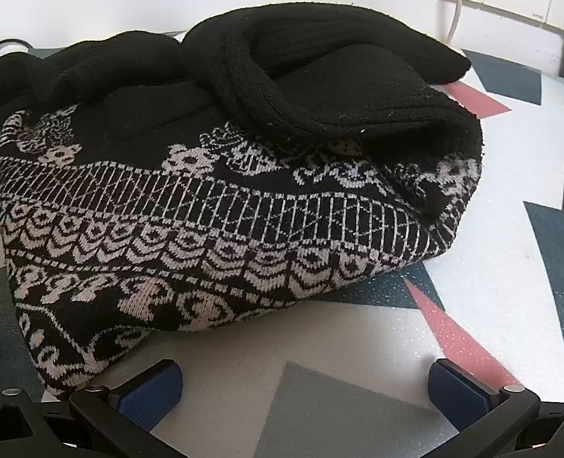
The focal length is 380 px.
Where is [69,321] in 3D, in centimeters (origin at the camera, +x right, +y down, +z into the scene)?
(-8.3, 3.3, 13.0)

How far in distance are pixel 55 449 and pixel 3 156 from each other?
21.8 centimetres

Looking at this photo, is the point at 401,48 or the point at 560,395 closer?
the point at 560,395

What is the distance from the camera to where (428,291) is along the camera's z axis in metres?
0.170

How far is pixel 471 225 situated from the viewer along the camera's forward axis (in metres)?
0.197

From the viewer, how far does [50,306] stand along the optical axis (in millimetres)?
134

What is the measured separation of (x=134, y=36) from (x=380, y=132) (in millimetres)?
208

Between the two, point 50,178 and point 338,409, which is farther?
point 50,178

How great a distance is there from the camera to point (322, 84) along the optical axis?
0.590 feet

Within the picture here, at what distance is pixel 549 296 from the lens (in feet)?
0.538

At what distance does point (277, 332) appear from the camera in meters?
0.159

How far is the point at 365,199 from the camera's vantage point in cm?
16.9

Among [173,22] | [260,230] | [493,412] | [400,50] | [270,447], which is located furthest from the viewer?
[173,22]

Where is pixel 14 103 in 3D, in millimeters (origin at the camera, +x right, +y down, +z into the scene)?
(-209, -104, 237)

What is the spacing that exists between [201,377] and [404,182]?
128 mm

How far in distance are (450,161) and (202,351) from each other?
0.143 m

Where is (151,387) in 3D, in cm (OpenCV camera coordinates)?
(-4.1, 4.7, 10.7)

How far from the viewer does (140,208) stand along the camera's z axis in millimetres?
167

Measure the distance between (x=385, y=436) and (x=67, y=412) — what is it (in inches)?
4.36

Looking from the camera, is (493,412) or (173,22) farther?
(173,22)

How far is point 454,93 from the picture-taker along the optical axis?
0.303m

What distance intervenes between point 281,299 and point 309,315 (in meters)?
0.024

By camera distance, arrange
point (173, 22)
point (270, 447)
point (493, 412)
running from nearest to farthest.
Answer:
point (493, 412)
point (270, 447)
point (173, 22)
